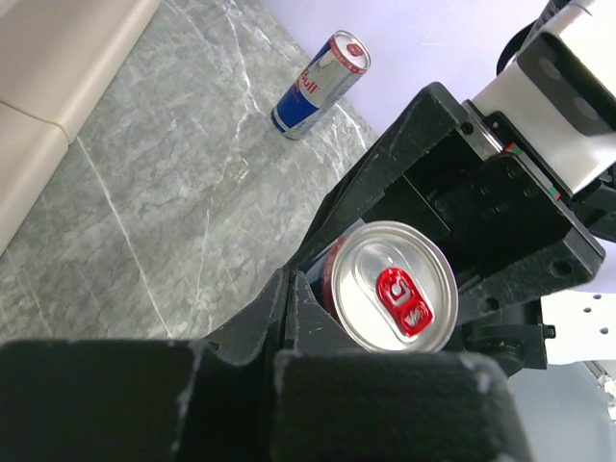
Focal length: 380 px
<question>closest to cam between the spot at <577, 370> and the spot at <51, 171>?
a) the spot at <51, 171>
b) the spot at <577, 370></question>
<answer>a</answer>
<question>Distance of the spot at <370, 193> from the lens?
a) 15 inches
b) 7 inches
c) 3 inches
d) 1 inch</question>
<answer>b</answer>
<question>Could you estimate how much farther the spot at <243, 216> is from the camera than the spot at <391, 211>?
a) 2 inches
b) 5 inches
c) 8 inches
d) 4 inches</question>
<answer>c</answer>
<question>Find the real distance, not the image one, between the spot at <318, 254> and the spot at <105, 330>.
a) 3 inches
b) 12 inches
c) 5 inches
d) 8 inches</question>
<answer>d</answer>
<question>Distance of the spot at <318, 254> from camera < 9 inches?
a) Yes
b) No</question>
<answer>a</answer>
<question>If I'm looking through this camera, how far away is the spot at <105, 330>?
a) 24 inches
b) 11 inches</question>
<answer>b</answer>
